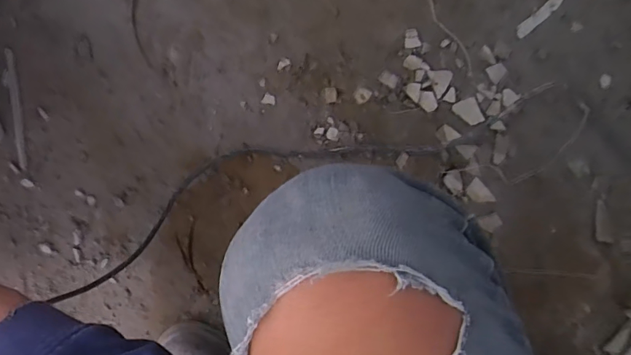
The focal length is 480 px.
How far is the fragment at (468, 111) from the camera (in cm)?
59.9
